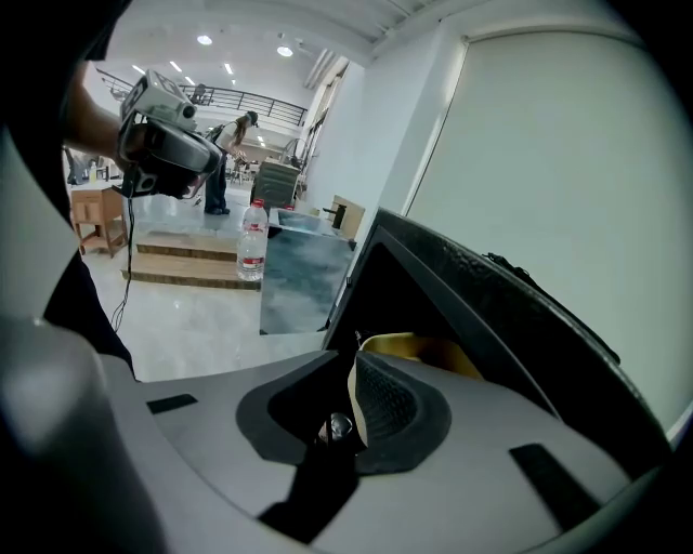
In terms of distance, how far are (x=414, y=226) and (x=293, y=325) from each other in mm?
1191

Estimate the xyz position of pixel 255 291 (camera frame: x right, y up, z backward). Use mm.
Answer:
(-852, -165, -1381)

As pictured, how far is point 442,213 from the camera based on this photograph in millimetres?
778

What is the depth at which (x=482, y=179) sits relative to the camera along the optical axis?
582mm

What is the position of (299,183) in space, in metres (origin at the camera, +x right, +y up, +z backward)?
(-0.762, 1.418, -2.329)

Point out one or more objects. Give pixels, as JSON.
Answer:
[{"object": "container", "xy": [421, 348]}]

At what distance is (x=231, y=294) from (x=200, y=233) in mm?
904

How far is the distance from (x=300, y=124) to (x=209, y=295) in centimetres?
628.9

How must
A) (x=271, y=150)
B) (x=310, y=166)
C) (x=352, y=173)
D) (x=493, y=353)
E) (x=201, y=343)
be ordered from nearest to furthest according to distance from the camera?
(x=493, y=353), (x=201, y=343), (x=352, y=173), (x=310, y=166), (x=271, y=150)

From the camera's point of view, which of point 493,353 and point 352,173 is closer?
point 493,353

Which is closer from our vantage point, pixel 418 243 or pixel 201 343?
pixel 418 243

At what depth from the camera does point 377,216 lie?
0.196m

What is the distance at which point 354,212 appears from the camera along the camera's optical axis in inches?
40.65

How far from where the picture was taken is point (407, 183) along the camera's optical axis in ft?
2.893

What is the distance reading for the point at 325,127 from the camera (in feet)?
6.493

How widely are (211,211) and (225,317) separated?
5.780 feet

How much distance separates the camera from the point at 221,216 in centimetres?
187.8

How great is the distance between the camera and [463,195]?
67.1 centimetres
